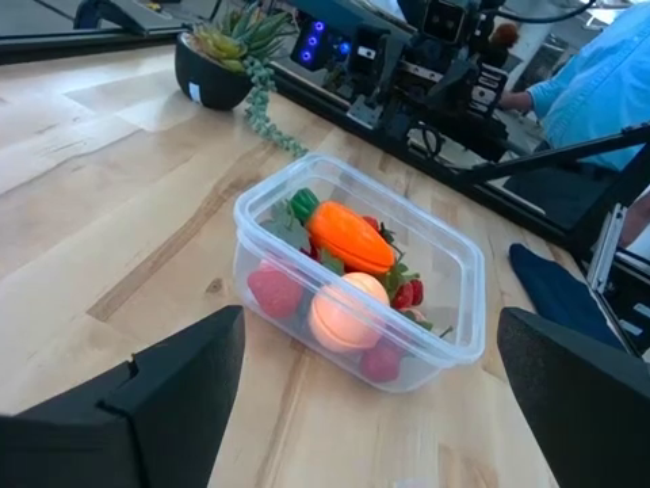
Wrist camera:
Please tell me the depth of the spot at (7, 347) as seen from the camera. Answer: 20.6 cm.
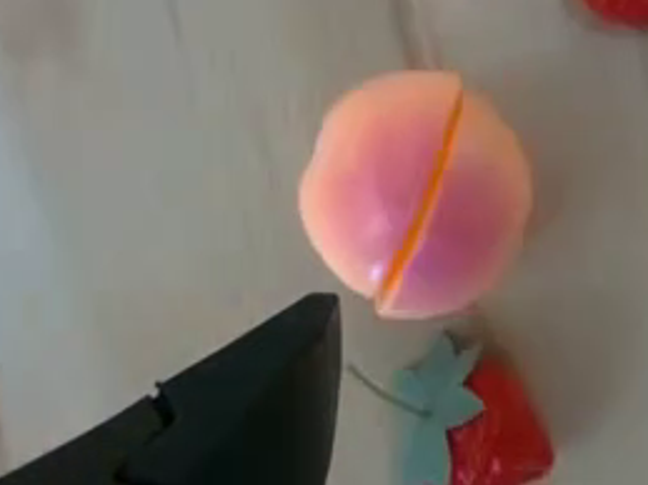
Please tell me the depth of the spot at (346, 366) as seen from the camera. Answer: 22.3 cm.
